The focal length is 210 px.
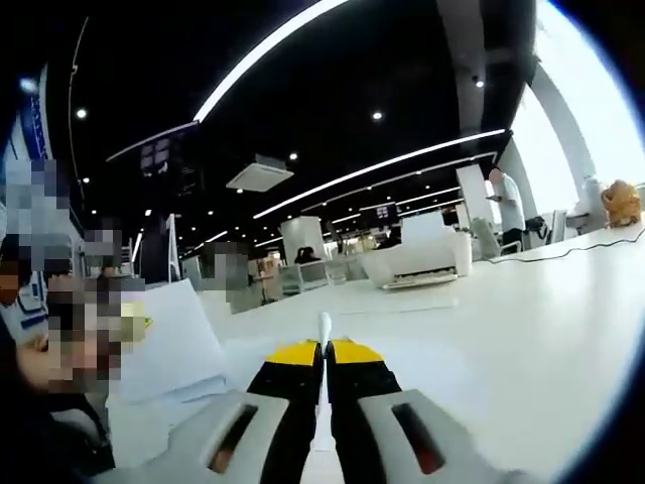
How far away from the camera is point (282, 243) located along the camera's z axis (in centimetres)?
534.5

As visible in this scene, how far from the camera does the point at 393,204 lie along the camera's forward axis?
3159 millimetres

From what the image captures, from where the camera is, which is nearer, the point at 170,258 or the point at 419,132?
the point at 170,258

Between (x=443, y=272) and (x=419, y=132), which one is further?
(x=419, y=132)

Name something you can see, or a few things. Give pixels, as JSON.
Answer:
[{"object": "white table", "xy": [505, 324]}]

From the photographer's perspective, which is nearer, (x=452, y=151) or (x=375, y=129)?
(x=375, y=129)

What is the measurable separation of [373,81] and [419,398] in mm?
2869

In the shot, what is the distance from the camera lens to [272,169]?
10.641 feet

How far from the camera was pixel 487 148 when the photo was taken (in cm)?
356.1

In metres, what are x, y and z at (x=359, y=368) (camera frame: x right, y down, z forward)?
(0.016, 0.053, 0.079)

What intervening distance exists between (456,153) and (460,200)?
127.4cm

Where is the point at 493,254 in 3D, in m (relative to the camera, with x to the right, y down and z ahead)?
(1.914, 0.110, 1.824)

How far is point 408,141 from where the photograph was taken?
3.50 meters

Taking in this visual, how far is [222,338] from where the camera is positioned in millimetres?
465

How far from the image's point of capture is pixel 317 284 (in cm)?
316.1

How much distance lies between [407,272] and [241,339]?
611 mm

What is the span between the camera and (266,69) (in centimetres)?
162.8

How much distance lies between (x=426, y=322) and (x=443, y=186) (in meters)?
5.81
